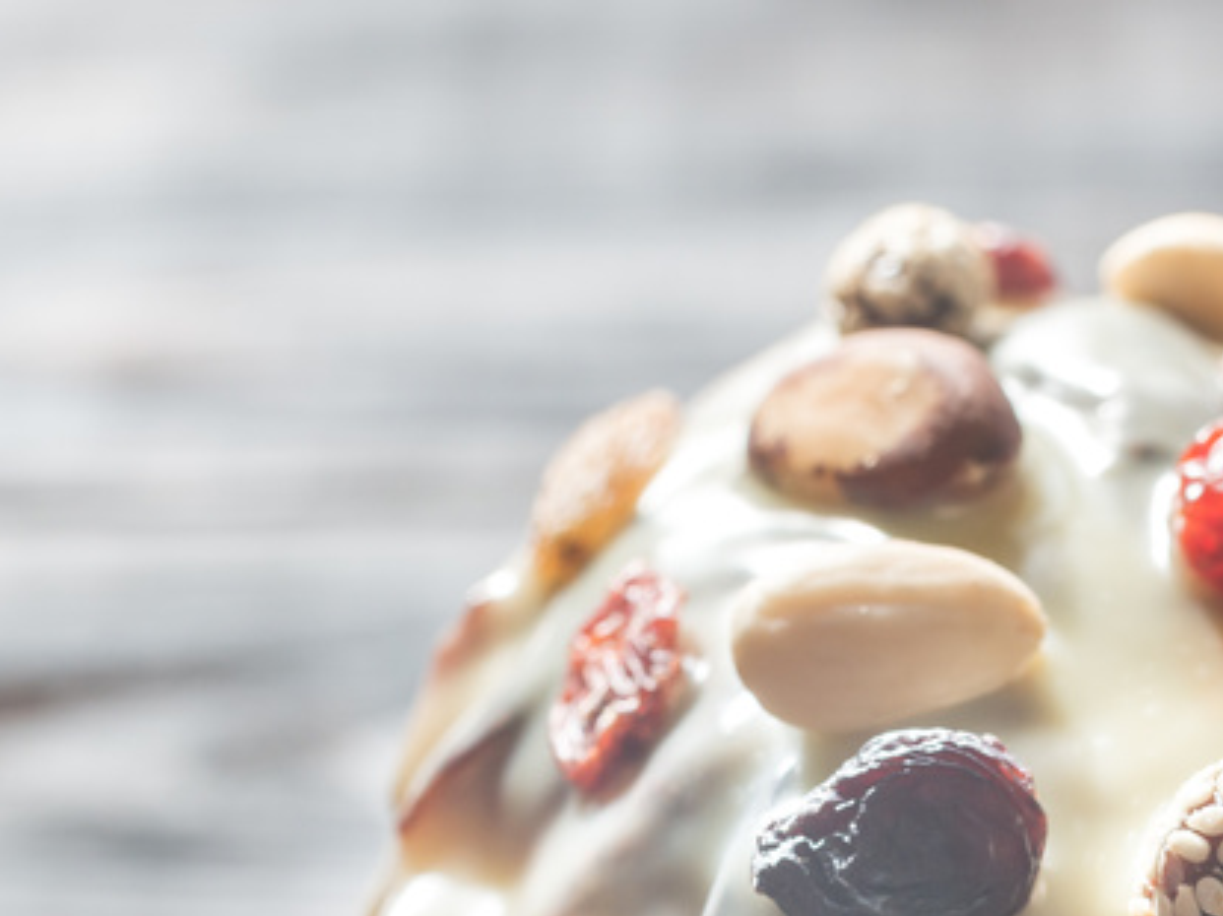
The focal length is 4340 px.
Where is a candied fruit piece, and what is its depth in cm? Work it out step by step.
Position in the image: (905, 849)
Endpoints: (772, 899), (1038, 796)
Size in the image = sqrt((1038 - 772)^2 + (899 - 796)^2) = 285 px
True size: about 1.8 cm
Distance = focal length * true size / size in the image = 4340 * 1.8 / 285 = 27.4 cm
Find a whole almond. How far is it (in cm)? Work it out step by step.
Position in the image: (881, 633)
Endpoints: (734, 648), (1041, 616)
Size in the image = sqrt((1041 - 734)^2 + (648 - 616)^2) = 309 px
True size: about 2.0 cm
Distance = focal length * true size / size in the image = 4340 * 2.0 / 309 = 28.1 cm
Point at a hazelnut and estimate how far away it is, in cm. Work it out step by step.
Position in the image: (887, 424)
Endpoints: (748, 438), (1014, 412)
Size in the image = sqrt((1014 - 748)^2 + (438 - 412)^2) = 267 px
True size: about 1.9 cm
Distance = focal length * true size / size in the image = 4340 * 1.9 / 267 = 30.9 cm
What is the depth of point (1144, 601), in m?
0.294
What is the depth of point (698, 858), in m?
0.284
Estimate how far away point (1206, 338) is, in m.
0.323
